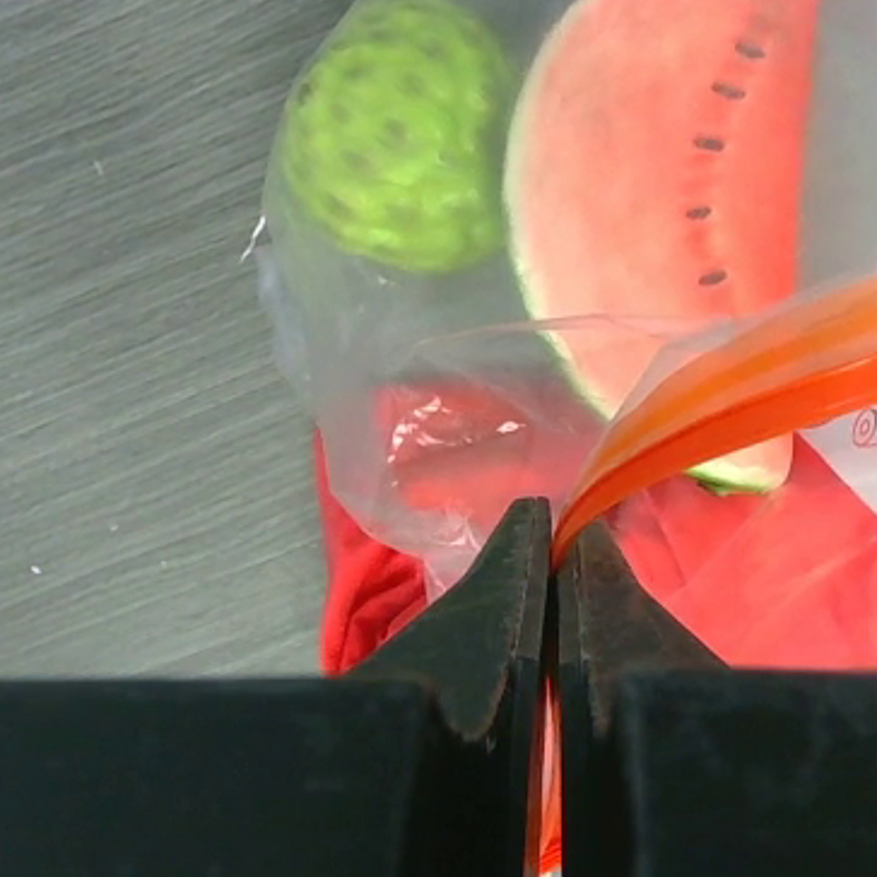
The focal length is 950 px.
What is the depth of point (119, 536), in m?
0.356
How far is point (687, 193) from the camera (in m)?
0.242
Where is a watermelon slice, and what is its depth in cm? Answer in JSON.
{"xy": [661, 114], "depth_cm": 24.2}
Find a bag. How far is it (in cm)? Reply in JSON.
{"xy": [832, 210], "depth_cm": 32.2}
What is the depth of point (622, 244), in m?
0.243
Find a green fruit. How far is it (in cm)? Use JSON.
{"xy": [398, 114], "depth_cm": 25.3}
